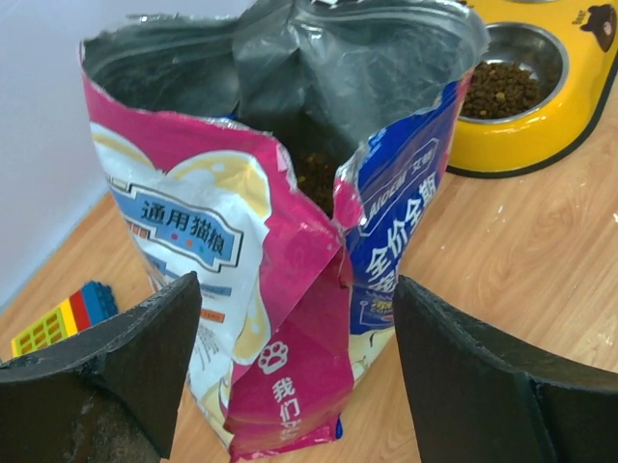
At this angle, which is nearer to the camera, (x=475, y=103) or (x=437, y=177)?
(x=437, y=177)

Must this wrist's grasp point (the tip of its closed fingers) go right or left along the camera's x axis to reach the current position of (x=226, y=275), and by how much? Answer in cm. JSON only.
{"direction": "left", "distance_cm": 3.8}

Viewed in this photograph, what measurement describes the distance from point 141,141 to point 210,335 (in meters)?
0.116

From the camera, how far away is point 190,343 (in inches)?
5.23

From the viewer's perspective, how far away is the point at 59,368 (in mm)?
67

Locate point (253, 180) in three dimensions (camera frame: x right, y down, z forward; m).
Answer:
(-0.025, -0.023, 0.188)

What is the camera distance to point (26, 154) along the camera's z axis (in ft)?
1.809

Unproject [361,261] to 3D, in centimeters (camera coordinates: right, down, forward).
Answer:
(2.8, 1.6, 22.1)

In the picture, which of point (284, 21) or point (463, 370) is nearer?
point (463, 370)

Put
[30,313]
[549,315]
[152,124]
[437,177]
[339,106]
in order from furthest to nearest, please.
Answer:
[30,313]
[549,315]
[339,106]
[437,177]
[152,124]

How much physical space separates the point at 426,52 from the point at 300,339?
20.5 centimetres

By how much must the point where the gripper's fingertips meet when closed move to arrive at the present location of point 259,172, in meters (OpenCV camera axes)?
(-0.018, -0.045, 0.037)

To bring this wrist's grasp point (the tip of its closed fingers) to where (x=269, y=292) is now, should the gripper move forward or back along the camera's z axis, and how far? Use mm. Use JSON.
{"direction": "forward", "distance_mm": 47}

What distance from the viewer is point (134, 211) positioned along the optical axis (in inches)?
8.38

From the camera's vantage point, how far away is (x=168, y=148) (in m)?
0.183

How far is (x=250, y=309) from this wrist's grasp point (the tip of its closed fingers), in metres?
0.068

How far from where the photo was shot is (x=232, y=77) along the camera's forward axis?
0.264 metres

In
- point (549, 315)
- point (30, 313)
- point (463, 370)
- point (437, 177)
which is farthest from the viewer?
point (30, 313)

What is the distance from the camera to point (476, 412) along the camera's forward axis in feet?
0.265

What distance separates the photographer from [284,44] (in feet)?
0.903

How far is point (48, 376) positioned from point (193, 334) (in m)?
0.078

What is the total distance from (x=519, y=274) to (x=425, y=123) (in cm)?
25.8

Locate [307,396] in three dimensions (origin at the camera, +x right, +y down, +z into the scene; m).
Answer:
(-0.001, 0.125, 0.313)

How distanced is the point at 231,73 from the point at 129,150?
4.05 inches

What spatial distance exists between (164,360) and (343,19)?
245mm

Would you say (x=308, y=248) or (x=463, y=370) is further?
(x=308, y=248)

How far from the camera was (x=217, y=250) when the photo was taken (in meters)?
0.212
